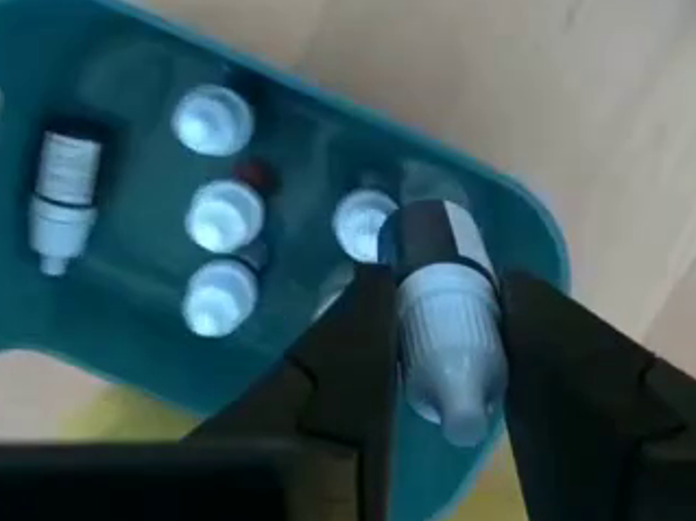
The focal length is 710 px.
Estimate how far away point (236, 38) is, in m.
0.213
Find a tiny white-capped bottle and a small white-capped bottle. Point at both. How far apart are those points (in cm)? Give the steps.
Tiny white-capped bottle: pixel (221, 216), depth: about 18.1 cm
Small white-capped bottle: pixel (210, 118), depth: about 17.5 cm
Gap in the image plane: about 2.5 cm
Depth gap = 18.1 - 17.5 = 0.6 cm
Straight-line distance = sqrt(gap in the image plane^2 + depth gap^2) = sqrt(2.5^2 + 0.6^2) = 2.6 cm
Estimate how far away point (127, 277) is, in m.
0.225
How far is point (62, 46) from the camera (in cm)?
19.4
